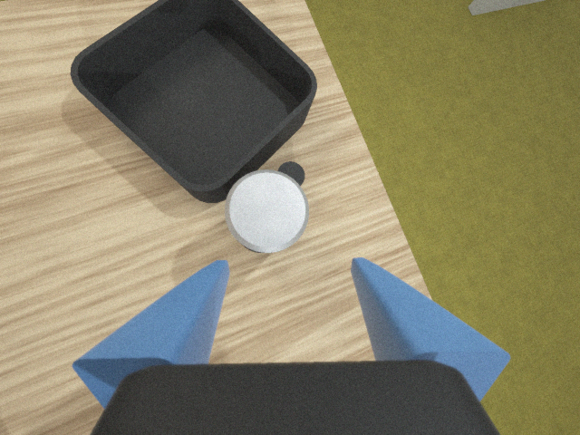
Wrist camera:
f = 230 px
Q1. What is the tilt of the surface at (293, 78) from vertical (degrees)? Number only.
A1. 0

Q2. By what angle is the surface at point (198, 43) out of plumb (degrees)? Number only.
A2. 90

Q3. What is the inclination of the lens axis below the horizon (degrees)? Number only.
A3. 77

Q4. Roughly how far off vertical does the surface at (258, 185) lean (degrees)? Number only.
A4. 90

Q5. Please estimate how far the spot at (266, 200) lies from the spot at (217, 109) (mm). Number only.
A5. 199

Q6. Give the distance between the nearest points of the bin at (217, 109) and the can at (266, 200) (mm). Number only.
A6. 22

